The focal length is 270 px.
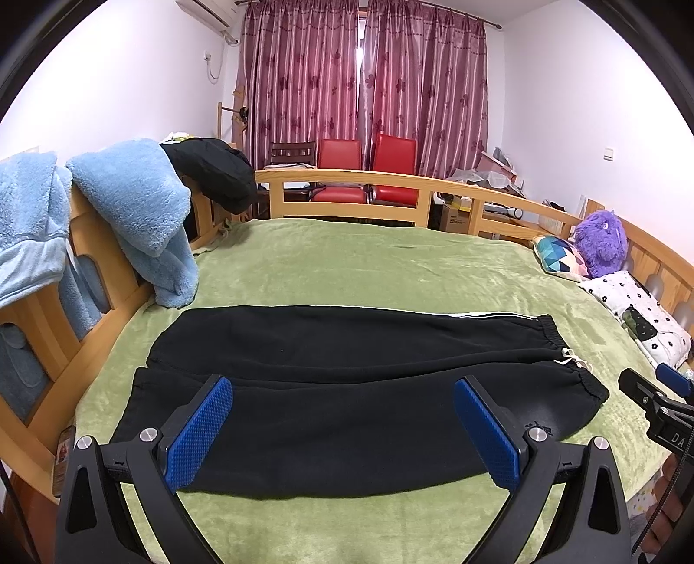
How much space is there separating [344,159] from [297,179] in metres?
1.23

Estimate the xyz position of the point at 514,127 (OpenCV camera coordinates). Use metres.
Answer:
(1.628, -1.660, 1.755)

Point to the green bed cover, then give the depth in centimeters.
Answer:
(368, 264), 84.1 centimeters

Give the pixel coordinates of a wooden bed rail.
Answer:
(347, 182)

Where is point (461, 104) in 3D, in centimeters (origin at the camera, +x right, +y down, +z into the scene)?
(111.8, -186.6, 183.9)

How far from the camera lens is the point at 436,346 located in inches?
20.13

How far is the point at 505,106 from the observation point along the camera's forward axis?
178.9cm

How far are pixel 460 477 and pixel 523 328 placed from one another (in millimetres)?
438

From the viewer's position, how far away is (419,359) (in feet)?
1.57

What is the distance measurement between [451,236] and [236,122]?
2264mm

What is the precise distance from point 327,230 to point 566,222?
4.359 feet

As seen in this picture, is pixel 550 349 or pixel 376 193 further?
pixel 376 193

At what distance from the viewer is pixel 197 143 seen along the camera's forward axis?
2.057ft

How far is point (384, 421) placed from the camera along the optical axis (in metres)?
0.35

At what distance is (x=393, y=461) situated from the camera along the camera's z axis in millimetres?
307

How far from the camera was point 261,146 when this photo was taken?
82.42 inches

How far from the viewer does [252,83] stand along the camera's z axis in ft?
5.72

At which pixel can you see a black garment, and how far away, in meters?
(217, 173), 0.689 meters

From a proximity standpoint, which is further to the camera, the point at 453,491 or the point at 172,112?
the point at 172,112

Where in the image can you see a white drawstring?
(572, 356)

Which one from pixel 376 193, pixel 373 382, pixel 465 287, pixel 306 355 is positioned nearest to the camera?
pixel 373 382
